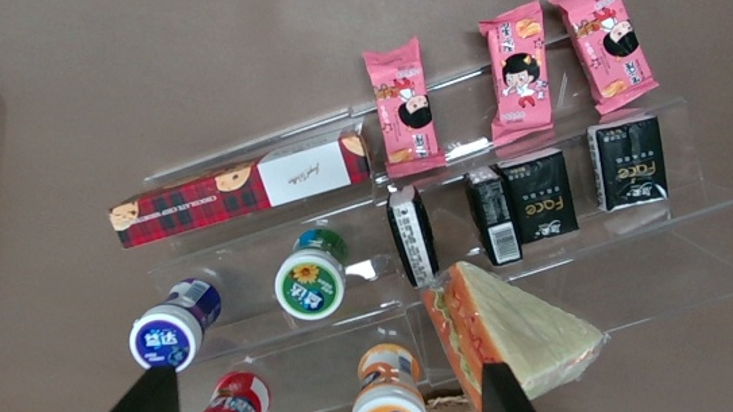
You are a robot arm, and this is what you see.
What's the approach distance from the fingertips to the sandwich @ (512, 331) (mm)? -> About 196 millimeters.
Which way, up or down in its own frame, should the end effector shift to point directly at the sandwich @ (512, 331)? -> Down.
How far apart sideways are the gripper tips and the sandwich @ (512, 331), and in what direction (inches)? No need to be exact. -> Right 4 inches.
